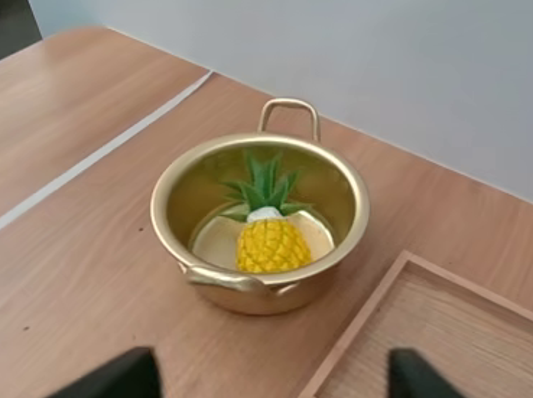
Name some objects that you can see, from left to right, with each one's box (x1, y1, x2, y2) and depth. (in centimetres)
gold metal pot: [150, 98, 370, 314]; 46.4 cm
yellow toy pineapple: [224, 154, 312, 273]; 41.9 cm

